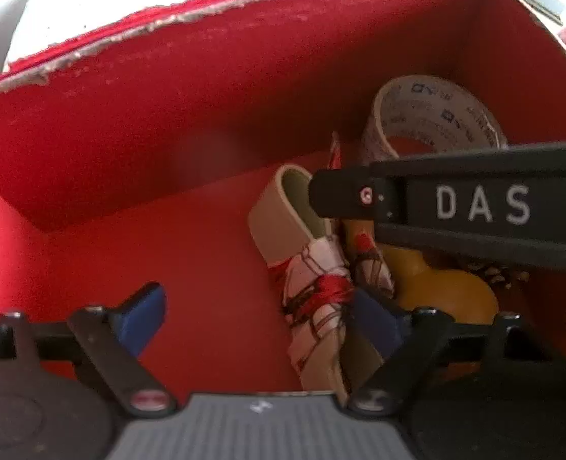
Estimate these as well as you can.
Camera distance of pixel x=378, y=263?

17.3 cm.

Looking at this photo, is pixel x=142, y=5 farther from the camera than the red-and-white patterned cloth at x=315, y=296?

Yep.

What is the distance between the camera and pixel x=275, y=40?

15.0 cm.

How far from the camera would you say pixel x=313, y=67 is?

17.4 cm.

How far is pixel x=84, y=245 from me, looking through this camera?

21.5 cm.

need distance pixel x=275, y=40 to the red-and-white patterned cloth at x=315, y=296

11.5 cm.

